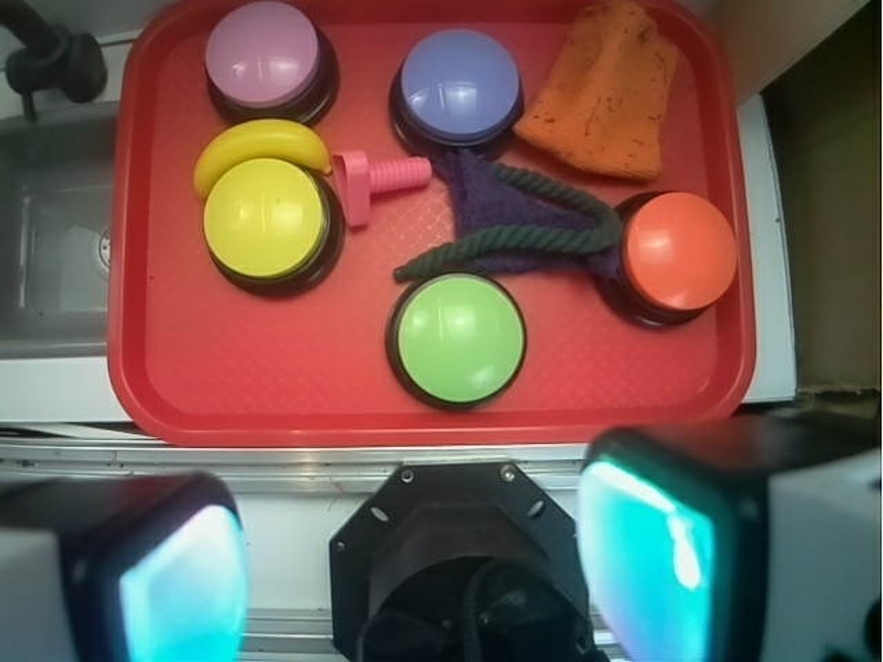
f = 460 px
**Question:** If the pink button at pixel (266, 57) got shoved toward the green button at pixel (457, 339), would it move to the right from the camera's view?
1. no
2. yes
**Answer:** 2

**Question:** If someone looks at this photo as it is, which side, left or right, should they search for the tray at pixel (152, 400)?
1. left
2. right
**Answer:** 1

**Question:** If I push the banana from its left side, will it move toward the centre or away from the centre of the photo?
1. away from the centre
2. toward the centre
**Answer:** 2

